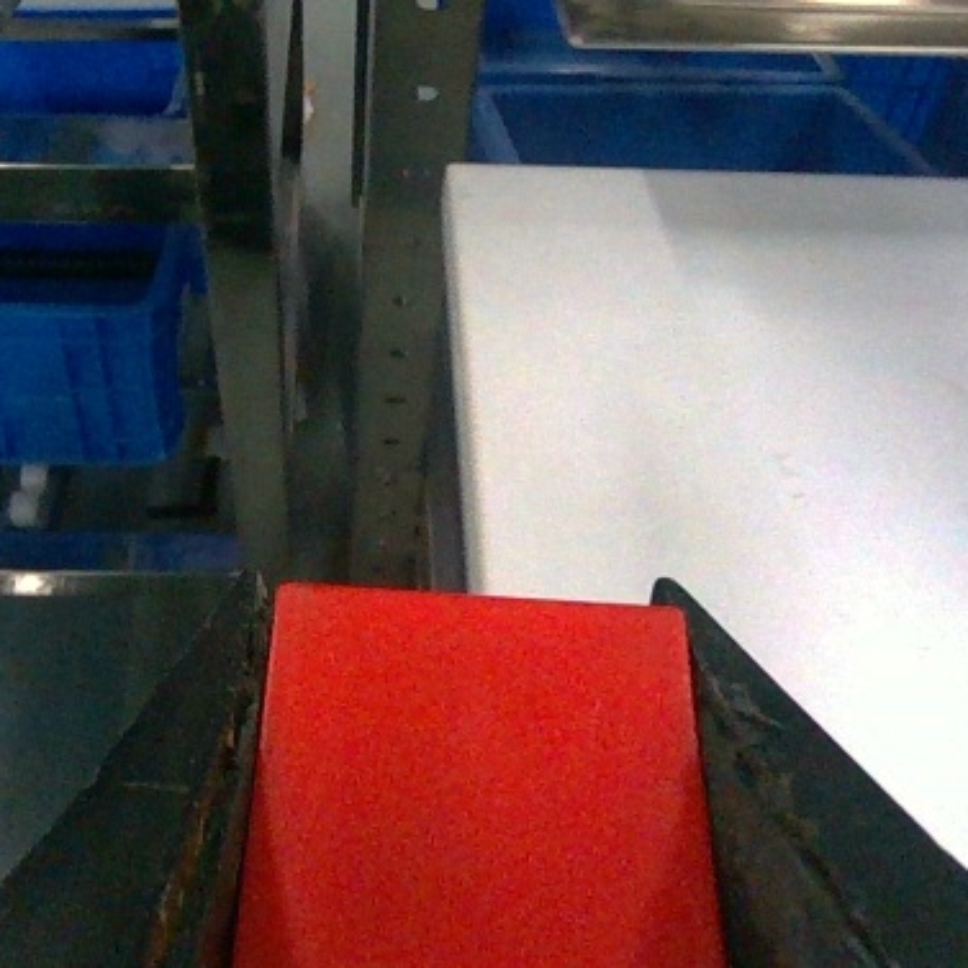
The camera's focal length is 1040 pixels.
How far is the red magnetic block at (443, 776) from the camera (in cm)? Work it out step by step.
Actual span ≈ 3.4 cm
Edge pixels: (258, 776), (699, 776)
Span in pixels = 699 − 258 = 441 px
Distance from the camera = focal length × actual span / span in pixels = 1040 × 3.4 / 441 = 8.0 cm
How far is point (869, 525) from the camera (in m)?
0.327
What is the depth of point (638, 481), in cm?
33.4
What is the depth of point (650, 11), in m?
0.339
